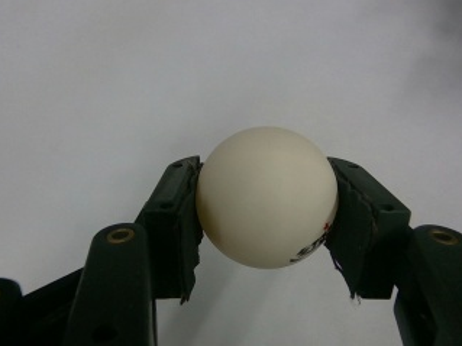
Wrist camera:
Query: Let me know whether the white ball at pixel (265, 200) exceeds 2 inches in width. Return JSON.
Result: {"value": false}
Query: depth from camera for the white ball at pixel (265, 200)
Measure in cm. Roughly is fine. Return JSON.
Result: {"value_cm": 7}
